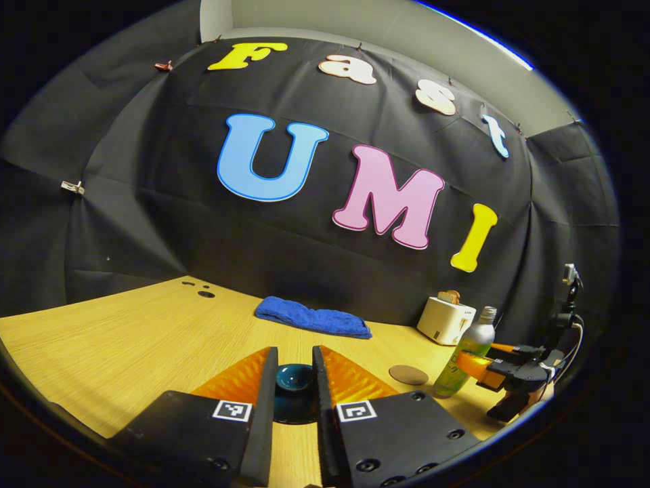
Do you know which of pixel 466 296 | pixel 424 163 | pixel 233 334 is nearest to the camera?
pixel 233 334

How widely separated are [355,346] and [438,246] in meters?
0.532

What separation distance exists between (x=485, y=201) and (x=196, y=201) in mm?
1176

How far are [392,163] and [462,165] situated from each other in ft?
1.175

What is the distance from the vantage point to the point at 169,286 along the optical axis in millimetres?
539

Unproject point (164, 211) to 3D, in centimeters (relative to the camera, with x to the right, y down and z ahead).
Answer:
(-56.2, -13.8, 61.5)

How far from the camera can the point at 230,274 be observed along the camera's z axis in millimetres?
723

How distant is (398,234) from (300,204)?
1.190 feet

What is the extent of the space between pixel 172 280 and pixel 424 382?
809 millimetres

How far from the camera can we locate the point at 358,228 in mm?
733

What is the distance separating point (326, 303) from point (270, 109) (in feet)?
2.739

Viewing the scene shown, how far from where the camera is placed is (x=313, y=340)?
19.66 inches

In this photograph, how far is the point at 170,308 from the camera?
39.3 centimetres

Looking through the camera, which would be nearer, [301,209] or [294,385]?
[294,385]

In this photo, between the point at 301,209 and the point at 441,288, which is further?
the point at 441,288

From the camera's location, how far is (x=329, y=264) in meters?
0.746

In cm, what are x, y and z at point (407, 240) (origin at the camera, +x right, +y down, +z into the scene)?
(30.0, -1.7, 76.0)

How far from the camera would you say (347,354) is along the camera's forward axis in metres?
0.452

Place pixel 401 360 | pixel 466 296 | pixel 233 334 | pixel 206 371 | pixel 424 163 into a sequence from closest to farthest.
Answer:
pixel 206 371, pixel 233 334, pixel 401 360, pixel 424 163, pixel 466 296

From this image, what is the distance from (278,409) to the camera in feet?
0.256

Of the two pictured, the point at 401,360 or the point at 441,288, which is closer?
the point at 401,360

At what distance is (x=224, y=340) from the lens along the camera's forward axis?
0.353 m

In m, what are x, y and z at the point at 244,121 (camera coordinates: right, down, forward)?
(-0.266, -0.492, 0.619)
